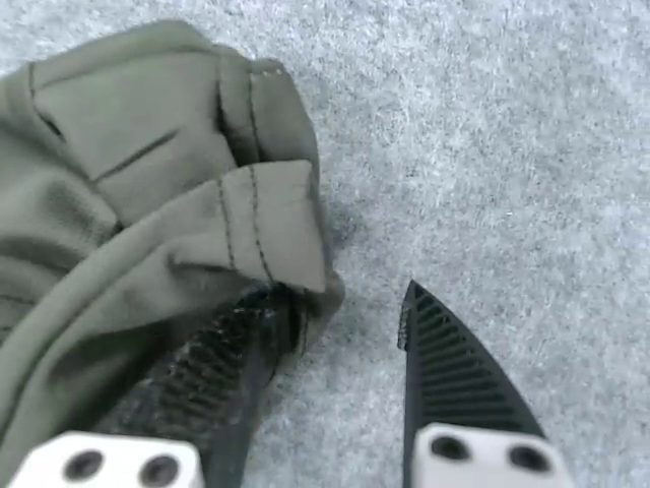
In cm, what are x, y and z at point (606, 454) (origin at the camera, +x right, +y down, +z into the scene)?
(10.2, 7.8, 16.4)

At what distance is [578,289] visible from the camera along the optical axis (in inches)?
6.47

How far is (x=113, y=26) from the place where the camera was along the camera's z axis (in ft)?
0.480

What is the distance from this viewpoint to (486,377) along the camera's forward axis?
0.097 metres

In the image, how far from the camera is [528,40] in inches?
6.47

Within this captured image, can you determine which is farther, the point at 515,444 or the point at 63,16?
the point at 63,16

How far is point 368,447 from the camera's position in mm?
152

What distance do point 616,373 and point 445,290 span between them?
0.071 metres

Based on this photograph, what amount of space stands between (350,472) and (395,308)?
5.5 cm

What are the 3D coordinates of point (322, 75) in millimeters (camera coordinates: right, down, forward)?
(1, -54, 154)

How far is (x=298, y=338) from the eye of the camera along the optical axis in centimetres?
13.4

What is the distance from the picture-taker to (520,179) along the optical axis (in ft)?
0.534

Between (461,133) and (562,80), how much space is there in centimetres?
4.3

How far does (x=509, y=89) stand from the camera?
16.3 cm

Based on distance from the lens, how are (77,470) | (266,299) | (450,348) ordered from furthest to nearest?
(266,299), (450,348), (77,470)

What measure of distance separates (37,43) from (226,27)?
0.192 feet

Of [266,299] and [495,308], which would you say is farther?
[495,308]

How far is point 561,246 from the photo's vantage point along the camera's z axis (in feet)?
0.537

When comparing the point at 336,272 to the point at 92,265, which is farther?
the point at 336,272

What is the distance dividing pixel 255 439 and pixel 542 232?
120mm

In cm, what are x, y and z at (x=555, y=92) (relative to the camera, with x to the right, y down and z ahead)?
(8.4, -5.2, 16.5)

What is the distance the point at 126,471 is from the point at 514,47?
170 mm

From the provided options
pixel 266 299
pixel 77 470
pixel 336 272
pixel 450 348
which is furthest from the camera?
pixel 336 272
